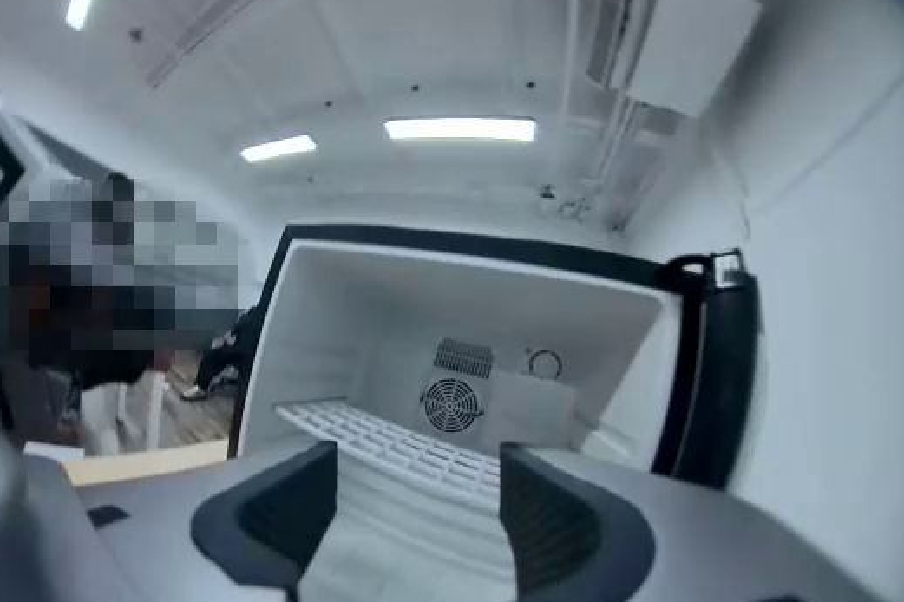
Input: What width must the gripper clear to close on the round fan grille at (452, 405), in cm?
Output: My estimate is 8.3 centimetres.
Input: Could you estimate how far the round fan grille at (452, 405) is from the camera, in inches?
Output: 14.7 inches, roughly.
